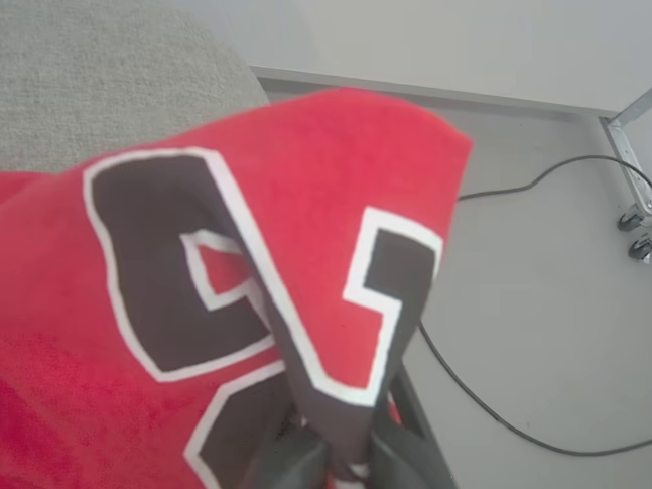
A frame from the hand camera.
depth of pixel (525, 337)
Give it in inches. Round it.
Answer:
24 inches, roughly.
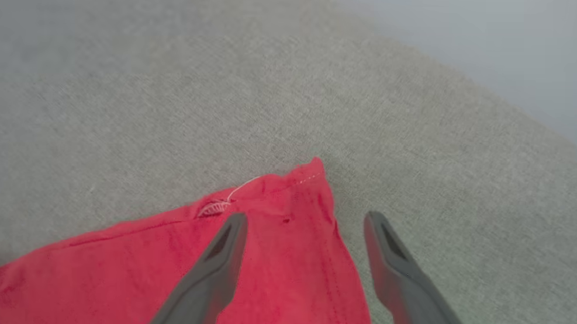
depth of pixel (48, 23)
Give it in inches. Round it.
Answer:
9 inches, roughly.
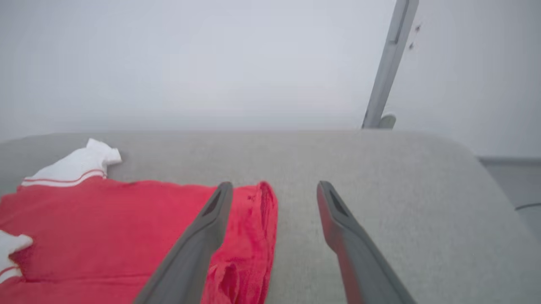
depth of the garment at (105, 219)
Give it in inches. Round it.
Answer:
10 inches, roughly.
